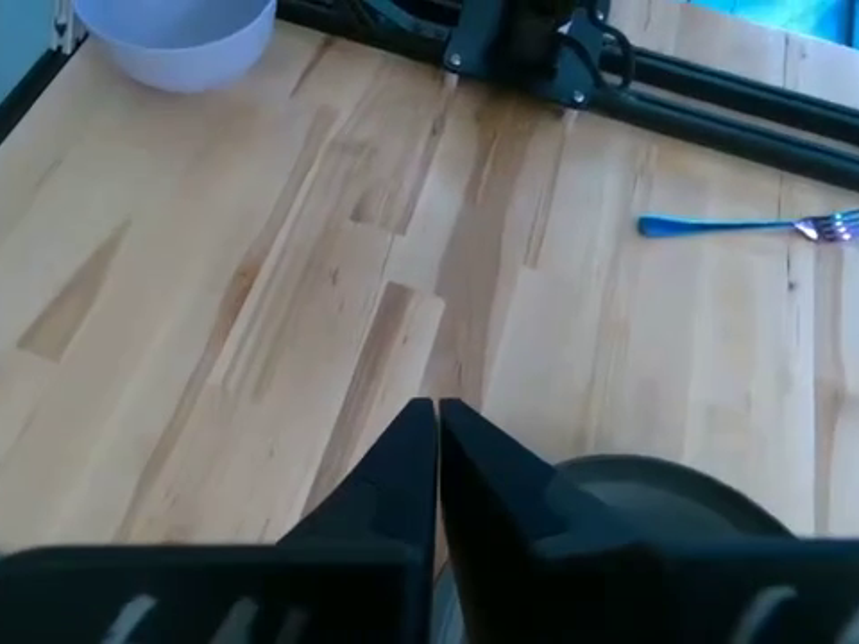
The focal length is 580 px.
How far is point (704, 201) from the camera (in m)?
0.48
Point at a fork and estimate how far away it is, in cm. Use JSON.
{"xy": [847, 224], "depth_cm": 47.9}
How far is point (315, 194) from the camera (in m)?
0.45
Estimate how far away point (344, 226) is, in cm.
43.7
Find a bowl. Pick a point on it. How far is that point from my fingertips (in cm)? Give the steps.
Where the fingertips would meet: pixel (442, 422), depth ≈ 10.9 cm
Bowl: pixel (170, 61), depth ≈ 40.1 cm
Forward = object depth - fingertip depth = 40.1 - 10.9 = 29.2 cm
Right of the fingertips ≈ -16.0 cm
Down from the fingertips ≈ -20.0 cm
Distance = sqrt(forward^2 + right^2 + down^2) = sqrt(29.2^2 + (-16.0)^2 + (-20.0)^2) = 38.8 cm
